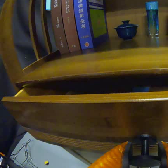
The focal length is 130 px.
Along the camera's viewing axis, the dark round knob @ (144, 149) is 9.7 cm out.
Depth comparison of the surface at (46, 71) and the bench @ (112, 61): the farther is the surface at (46, 71).
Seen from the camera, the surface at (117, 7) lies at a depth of 39.4 cm.
